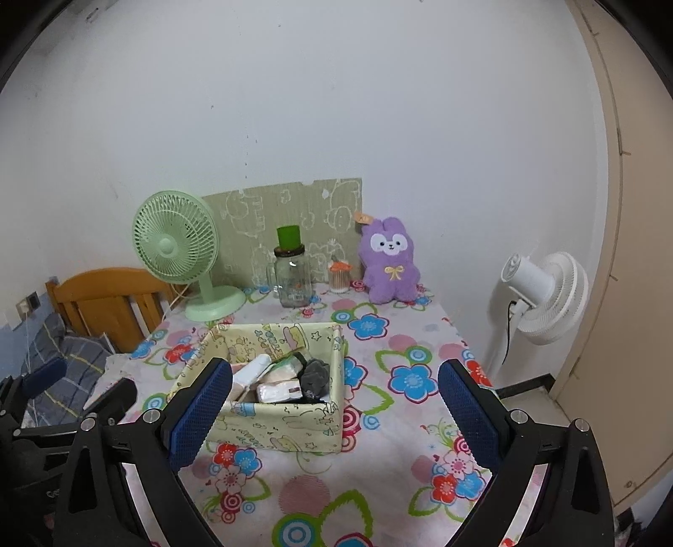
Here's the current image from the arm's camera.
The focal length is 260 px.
Prompt: Of the surface at [212, 95] and the surface at [369, 469], which one is farther from the camera? Answer in JSON.
Response: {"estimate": "surface at [212, 95]"}

Prompt: Depth-wise, the surface at [343, 248] or the surface at [157, 207]: which comes first? Answer in JSON.
Response: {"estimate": "surface at [157, 207]"}

Prompt: Estimate the true distance between the surface at [212, 95] and the surface at [343, 248]. Use cm. Answer in JSON.
Response: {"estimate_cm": 58.0}

Prompt: how far away is the surface at [141, 234] from the camera in this shot
Use cm. Answer in JSON.
Response: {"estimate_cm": 43.6}

Prompt: Depth of the surface at [300, 471] from the viewer? Use cm. Answer in JSON.
Response: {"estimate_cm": 24.7}

Prompt: How much distance separates the camera from the surface at [353, 485]? Use cm. Answer in JSON.
Response: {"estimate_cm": 22.6}

